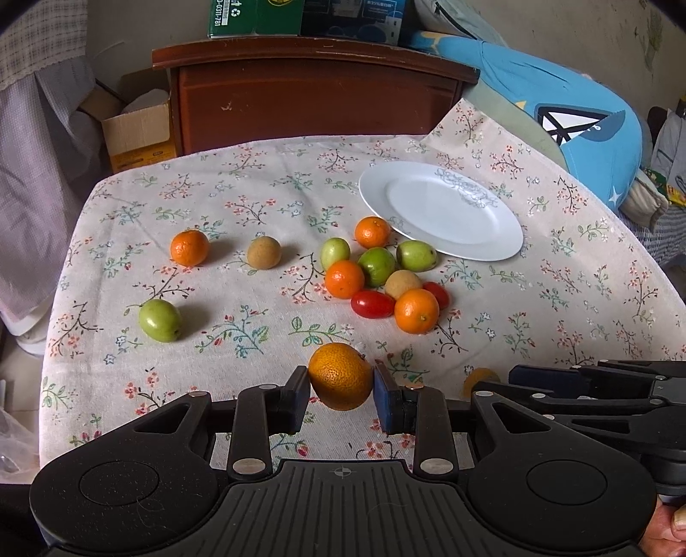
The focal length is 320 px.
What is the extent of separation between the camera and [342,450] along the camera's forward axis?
0.17 metres

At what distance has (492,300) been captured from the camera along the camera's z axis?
271mm

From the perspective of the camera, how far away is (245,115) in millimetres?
372

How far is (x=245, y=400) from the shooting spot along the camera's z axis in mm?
92

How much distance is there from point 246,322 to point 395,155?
0.37 metres

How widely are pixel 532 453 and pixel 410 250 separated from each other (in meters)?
0.23

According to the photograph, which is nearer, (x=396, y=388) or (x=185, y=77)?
(x=396, y=388)

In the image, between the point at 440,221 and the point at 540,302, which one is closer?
the point at 540,302

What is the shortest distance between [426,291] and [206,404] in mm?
174

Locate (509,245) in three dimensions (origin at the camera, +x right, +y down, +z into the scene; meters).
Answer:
(0.184, -0.056, 0.321)

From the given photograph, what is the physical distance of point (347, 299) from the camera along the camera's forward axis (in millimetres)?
248

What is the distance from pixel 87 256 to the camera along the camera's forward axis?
0.24 metres

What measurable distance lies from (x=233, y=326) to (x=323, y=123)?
0.35m

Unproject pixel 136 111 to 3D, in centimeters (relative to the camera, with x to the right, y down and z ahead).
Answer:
(-34.7, -31.0, 38.6)

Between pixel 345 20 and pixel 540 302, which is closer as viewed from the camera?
pixel 540 302

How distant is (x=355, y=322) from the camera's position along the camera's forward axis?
23.4cm

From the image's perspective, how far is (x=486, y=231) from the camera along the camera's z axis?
0.34 m

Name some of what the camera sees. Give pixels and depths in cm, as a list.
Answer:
- brown fruit (264,253): 24.7 cm
- wooden cabinet (313,90): 37.9 cm
- cardboard box (137,133): 40.8 cm
- white plate (442,210): 35.9 cm
- blue cushion (570,120): 29.9 cm
- green fruit (160,320): 18.6 cm
